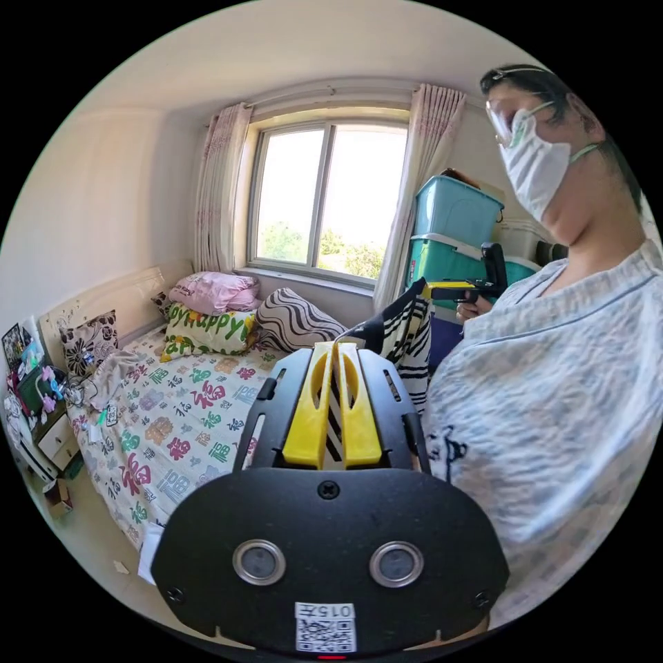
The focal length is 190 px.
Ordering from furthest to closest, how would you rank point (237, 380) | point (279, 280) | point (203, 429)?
point (279, 280), point (237, 380), point (203, 429)

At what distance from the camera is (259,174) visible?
1778 mm

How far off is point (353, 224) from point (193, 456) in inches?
93.71

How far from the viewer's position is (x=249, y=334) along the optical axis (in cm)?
182.3

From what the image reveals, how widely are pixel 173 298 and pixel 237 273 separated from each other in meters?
0.869

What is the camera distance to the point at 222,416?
113.6 cm

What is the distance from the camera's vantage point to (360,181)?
1.581 metres

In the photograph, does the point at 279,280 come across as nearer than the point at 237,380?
No

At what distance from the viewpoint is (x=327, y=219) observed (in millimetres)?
1897

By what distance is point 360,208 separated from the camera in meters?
1.731

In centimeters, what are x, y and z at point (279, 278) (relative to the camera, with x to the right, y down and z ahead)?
(-60.6, -66.4, 203.7)

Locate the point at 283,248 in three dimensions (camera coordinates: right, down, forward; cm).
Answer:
(-63.2, -111.7, 222.2)

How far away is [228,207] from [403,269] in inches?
80.68

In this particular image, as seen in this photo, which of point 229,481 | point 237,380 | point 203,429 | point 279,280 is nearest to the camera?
point 229,481

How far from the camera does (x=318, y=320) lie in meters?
1.635

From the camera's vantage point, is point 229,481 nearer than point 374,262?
Yes

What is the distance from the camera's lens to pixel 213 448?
0.921 metres

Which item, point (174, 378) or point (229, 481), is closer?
point (229, 481)

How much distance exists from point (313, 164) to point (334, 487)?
8.291 ft

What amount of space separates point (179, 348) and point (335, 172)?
242.4 centimetres

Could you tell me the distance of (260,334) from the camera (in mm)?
2001

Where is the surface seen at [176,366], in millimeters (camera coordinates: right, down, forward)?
(-1467, 255, 1445)

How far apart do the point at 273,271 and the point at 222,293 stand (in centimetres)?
68.7
